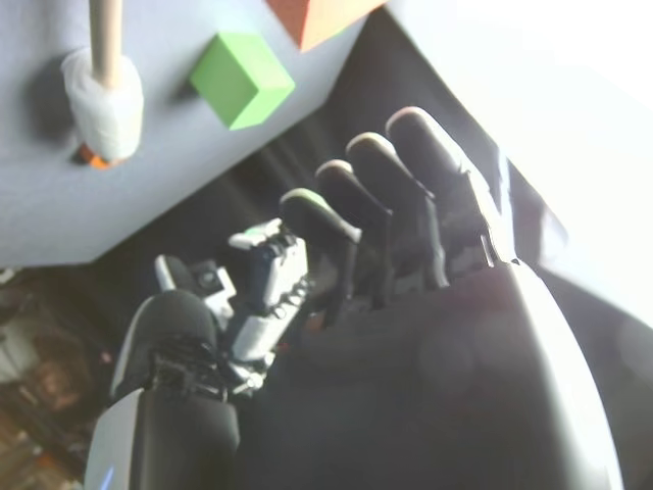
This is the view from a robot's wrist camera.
Could you work out the distance between pixel (495,21) and pixel (424,32)? Use centimeters. Number only.
=> 11.9
Which is nearer to us in this shot, pixel (210,48) or pixel (424,32)?
=> pixel (210,48)
How far is it from pixel (78,55) over to pixel (210,48)? Use centimeters. Number only.
=> 12.5
Distance of pixel (11,215) from the lens? Use centimeters. Number only.
=> 33.1
